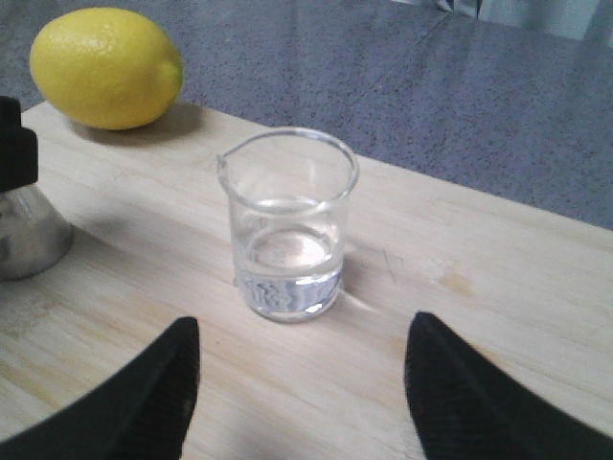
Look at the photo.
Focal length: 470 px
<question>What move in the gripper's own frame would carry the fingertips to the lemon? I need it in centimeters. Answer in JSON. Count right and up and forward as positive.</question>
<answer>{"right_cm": -10.3, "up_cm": 6.0, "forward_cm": 15.9}</answer>
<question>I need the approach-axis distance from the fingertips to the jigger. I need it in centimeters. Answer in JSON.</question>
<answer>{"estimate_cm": 8.8}</answer>
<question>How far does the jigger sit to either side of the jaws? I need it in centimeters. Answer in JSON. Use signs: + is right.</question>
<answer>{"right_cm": -11.5}</answer>
